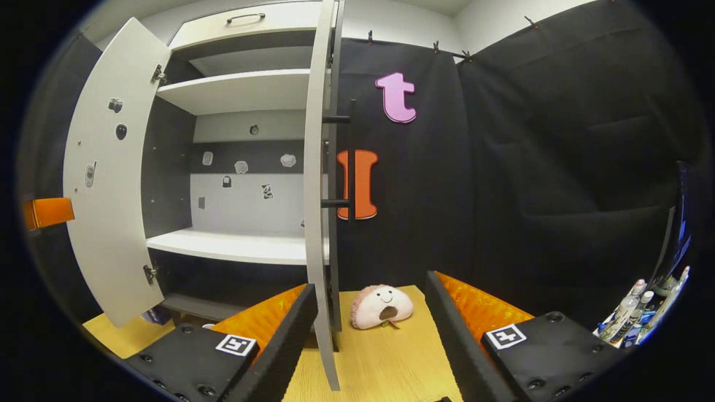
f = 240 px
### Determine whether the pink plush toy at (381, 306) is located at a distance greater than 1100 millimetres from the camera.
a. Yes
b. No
b.

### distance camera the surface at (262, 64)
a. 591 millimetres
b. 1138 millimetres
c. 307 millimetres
a.

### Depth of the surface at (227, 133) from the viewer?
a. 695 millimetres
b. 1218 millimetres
a.

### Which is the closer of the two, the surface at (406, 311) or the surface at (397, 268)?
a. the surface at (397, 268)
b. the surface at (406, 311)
b.

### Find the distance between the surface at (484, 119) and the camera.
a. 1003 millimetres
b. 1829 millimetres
a.

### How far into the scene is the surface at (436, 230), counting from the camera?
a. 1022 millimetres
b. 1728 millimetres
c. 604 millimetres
a.

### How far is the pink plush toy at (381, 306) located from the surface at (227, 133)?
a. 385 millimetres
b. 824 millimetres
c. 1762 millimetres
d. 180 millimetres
b.

